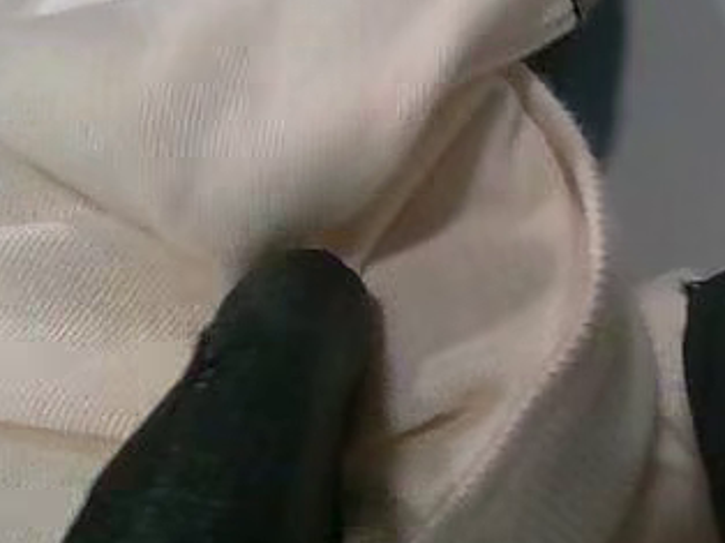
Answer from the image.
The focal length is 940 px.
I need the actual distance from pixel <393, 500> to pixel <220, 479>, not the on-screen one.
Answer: 30 mm
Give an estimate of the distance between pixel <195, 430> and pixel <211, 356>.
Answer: 11 mm
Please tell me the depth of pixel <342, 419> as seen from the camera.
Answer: 86 mm
